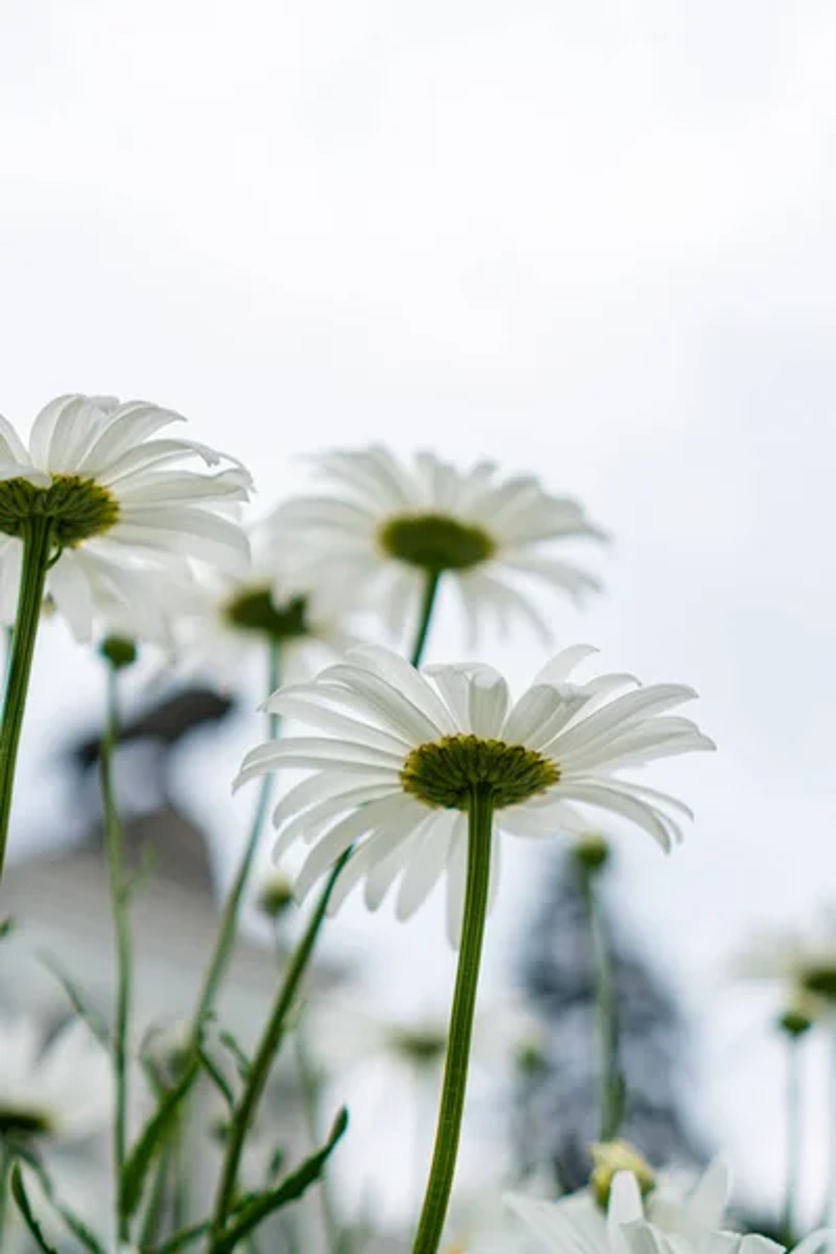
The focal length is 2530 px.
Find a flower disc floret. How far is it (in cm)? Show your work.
Pixel: (475, 770)
Edge pixels: (402, 772), (559, 772)
Size in the image = 559 - 402 = 157 px
Actual size ≈ 2.6 cm
Depth = focal length · actual size / size in the image = 2530 · 2.6 / 157 = 41.9 cm
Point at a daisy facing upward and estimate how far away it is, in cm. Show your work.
Pixel: (433, 538)
Edge pixels: (279, 513), (596, 584)
Size in the image = √((596 - 279)² + (584 - 513)²) = 325 px
Actual size ≈ 7.8 cm
Depth = focal length · actual size / size in the image = 2530 · 7.8 / 325 = 60.7 cm
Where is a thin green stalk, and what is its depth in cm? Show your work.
Pixel: (291, 987)
Edge pixels: (210, 1244), (435, 573)
Size in the image = √((435 - 210)² + (1244 - 573)²) = 708 px
Actual size ≈ 12.3 cm
Depth = focal length · actual size / size in the image = 2530 · 12.3 / 708 = 44.0 cm
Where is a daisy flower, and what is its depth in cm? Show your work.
Pixel: (458, 755)
Edge pixels: (237, 784), (701, 734)
Size in the image = √((701 - 237)² + (784 - 734)²) = 467 px
Actual size ≈ 7.8 cm
Depth = focal length · actual size / size in the image = 2530 · 7.8 / 467 = 42.3 cm
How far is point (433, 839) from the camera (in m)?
0.460
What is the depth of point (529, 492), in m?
0.584
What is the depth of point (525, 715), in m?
0.409
